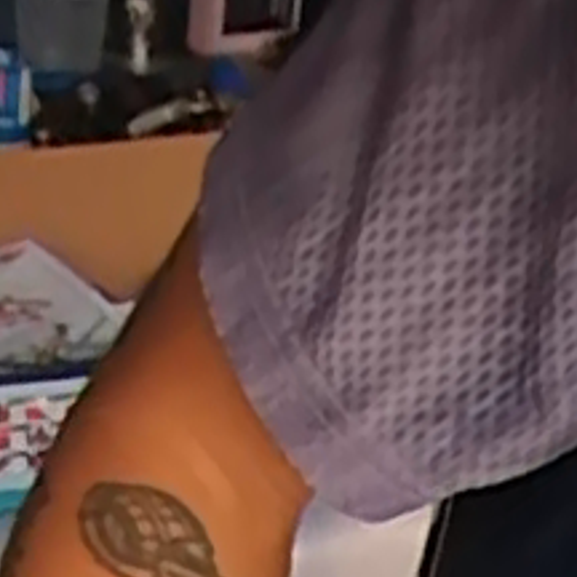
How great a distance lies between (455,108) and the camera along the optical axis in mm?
296

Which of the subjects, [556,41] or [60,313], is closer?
[556,41]

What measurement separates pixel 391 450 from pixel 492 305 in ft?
0.130

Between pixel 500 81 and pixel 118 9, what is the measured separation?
157.7 centimetres

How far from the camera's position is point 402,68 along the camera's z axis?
0.992 ft

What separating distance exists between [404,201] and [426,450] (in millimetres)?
57

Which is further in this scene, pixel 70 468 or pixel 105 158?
pixel 105 158

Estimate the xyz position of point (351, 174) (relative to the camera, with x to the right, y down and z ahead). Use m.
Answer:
(0.013, -0.024, 0.315)

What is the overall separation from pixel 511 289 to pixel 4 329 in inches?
40.05

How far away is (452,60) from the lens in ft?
0.969

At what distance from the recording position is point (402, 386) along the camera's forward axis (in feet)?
1.047

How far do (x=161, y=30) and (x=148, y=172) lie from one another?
559 millimetres

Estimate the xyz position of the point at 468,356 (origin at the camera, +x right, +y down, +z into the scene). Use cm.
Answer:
(3.8, 1.4, 31.6)

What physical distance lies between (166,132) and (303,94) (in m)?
1.138

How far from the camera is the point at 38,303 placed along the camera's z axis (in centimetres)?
130.0

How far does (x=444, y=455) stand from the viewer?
32.4cm

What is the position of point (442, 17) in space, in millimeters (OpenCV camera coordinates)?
(30, -53, 295)

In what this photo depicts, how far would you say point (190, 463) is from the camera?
0.360 meters

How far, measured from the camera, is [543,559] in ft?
1.153

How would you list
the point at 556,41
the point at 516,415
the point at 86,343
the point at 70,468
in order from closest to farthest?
the point at 556,41 → the point at 516,415 → the point at 70,468 → the point at 86,343

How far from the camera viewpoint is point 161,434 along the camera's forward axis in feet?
1.186

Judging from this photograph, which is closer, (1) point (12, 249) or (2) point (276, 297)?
(2) point (276, 297)

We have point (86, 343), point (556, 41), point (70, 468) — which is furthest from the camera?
point (86, 343)
